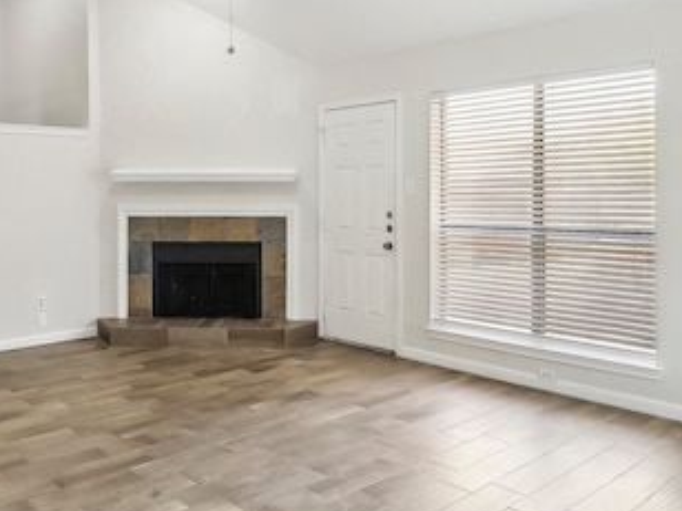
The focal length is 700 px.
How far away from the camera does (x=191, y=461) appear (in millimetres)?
3317

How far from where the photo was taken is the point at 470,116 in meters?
5.01

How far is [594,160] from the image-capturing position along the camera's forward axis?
439cm

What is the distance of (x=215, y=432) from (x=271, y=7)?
335 cm

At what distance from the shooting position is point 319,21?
208 inches

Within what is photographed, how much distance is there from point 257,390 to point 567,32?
9.86ft

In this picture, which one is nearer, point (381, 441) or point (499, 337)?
point (381, 441)

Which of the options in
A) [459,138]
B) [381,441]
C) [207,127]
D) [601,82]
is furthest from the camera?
[207,127]

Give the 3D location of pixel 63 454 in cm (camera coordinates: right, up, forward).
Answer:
(-137, -98, 337)

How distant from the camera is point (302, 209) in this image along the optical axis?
611 cm

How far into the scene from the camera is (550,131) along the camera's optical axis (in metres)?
4.57

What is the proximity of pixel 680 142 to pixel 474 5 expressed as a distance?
151 cm

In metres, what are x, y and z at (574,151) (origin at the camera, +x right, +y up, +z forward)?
(1.46, 0.66, 4.48)

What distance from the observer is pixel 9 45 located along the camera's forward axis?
726cm

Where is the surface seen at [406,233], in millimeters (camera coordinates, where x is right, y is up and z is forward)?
(495, 177, 5454)

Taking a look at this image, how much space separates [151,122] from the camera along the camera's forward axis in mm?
6122

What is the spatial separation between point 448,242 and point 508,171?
0.72m

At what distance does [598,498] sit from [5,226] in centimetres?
471

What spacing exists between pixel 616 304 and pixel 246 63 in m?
3.62

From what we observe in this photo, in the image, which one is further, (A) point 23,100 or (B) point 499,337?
(A) point 23,100

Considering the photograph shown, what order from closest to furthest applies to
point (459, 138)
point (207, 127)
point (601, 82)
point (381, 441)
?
point (381, 441)
point (601, 82)
point (459, 138)
point (207, 127)

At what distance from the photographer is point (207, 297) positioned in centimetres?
628

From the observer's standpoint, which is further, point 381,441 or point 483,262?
point 483,262
